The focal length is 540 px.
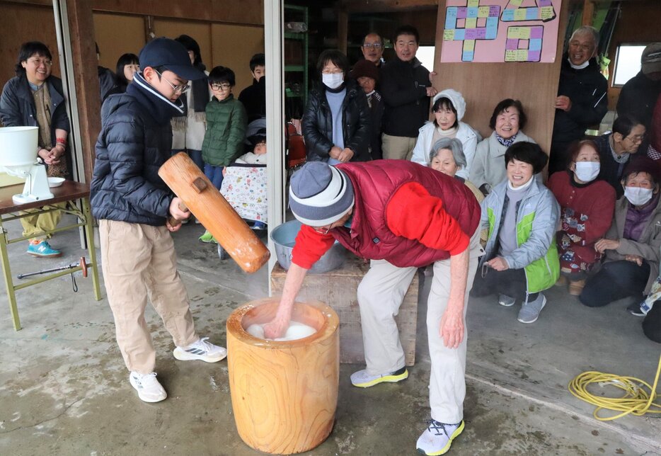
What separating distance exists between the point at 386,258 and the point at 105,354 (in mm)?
1703

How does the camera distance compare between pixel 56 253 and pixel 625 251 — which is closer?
pixel 625 251

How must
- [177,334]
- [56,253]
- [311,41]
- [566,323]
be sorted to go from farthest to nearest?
[311,41]
[56,253]
[566,323]
[177,334]

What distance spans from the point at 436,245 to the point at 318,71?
7.74ft

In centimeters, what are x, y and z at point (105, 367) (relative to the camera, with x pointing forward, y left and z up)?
(275, 115, -71)

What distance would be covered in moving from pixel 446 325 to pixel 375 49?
121 inches

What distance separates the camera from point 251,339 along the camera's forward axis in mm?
1968

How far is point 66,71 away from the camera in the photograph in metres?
4.00

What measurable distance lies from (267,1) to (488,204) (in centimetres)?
181

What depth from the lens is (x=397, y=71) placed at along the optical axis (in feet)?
13.4

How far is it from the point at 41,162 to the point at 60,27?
109 cm

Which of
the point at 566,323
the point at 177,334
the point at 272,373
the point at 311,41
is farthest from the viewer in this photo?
the point at 311,41

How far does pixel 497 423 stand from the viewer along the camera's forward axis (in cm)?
234

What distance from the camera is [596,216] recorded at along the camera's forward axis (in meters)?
3.59

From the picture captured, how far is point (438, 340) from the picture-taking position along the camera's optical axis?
2.15 metres

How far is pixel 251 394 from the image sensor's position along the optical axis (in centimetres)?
200

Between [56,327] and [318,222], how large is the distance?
2203 millimetres

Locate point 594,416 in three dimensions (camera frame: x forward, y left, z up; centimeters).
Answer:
(239, -116, -83)

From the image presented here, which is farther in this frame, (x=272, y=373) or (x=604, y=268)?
(x=604, y=268)

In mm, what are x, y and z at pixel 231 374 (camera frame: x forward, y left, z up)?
(2072, 381, -563)

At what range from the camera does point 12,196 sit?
312cm

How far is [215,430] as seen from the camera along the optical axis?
7.52 ft

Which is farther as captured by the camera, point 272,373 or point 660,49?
point 660,49
